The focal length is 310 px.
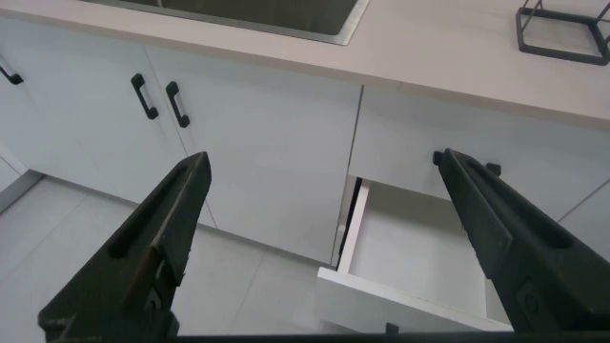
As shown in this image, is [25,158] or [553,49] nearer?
[553,49]

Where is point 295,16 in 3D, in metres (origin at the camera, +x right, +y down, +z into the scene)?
(-0.009, -0.258, 0.511)

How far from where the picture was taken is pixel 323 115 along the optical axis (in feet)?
1.665

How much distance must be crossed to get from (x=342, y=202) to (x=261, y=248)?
47.0 centimetres

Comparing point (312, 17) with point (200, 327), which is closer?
point (312, 17)

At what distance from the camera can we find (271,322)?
91.8 cm

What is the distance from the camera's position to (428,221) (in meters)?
0.748

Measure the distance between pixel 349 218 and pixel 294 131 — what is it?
0.286m

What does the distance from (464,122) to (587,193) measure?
0.762ft

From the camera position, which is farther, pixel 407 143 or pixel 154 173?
pixel 154 173

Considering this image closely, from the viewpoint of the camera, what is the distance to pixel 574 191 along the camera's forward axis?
470 millimetres

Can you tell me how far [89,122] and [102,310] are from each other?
2.758ft

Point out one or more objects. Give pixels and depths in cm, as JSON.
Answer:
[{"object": "drawer", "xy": [419, 257], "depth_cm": 69.2}]

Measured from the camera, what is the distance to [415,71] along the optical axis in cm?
41.3

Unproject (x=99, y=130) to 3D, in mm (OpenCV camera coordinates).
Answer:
(-493, -106, 757)

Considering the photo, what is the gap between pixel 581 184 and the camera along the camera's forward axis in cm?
45.5

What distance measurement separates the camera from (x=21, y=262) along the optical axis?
1.013m

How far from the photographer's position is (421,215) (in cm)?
75.6
